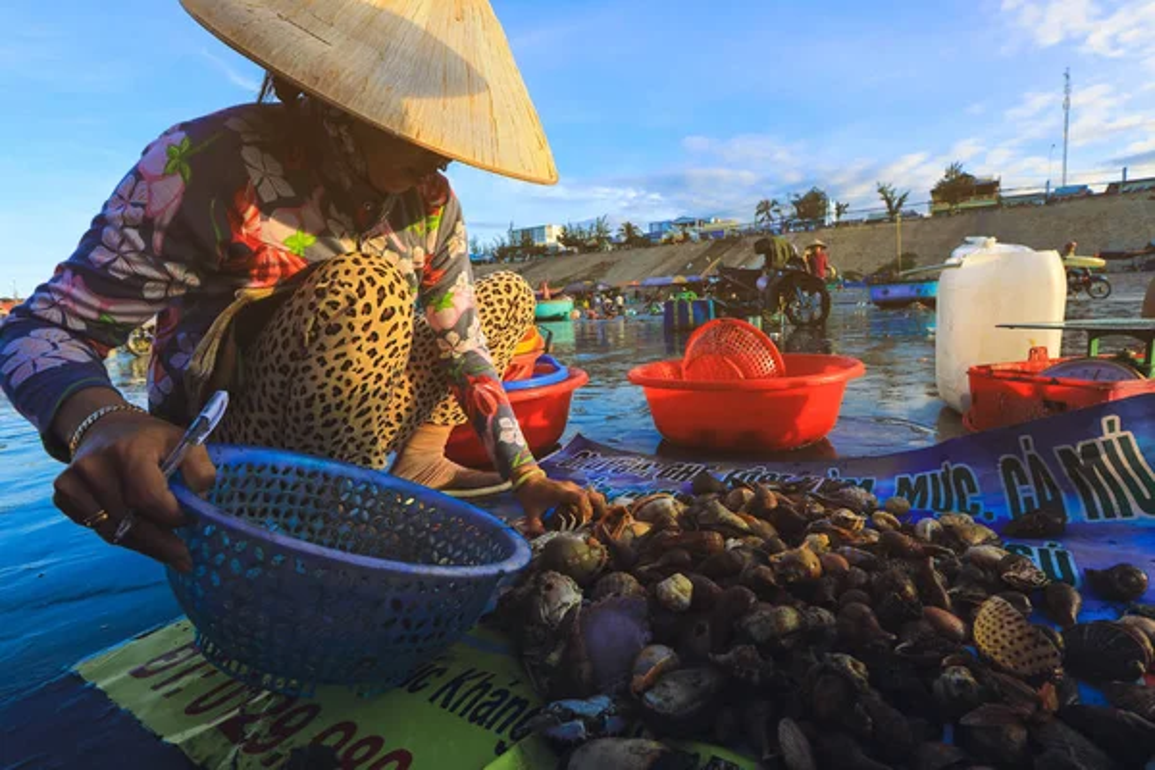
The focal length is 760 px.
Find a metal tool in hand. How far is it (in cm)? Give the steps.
Position in the image: (183, 449)
Edge pixels: (114, 541), (228, 393)
Apparent span = sqrt((228 - 114)^2 + (541 - 393)^2) = 187 px
Actual span: about 14.9 cm
Distance from the camera = focal length * actual span / apparent span = 760 * 14.9 / 187 = 60.6 cm
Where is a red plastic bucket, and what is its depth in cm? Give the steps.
Position in the image: (749, 403)
Edge pixels: (651, 410), (865, 372)
Apparent span = sqrt((865 - 651)^2 + (410 - 372)^2) = 217 px
Actual span: about 43.8 cm
Distance from the camera = focal length * actual span / apparent span = 760 * 43.8 / 217 = 153.4 cm
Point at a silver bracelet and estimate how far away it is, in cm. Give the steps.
Position in the image: (93, 422)
Edge pixels: (68, 443), (135, 405)
Apparent span = sqrt((135 - 68)^2 + (443 - 405)^2) = 77 px
Actual span: about 6.6 cm
Distance from the camera = focal length * actual span / apparent span = 760 * 6.6 / 77 = 65.1 cm
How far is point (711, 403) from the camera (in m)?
1.523
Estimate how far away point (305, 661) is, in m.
0.645
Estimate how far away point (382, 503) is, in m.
0.854
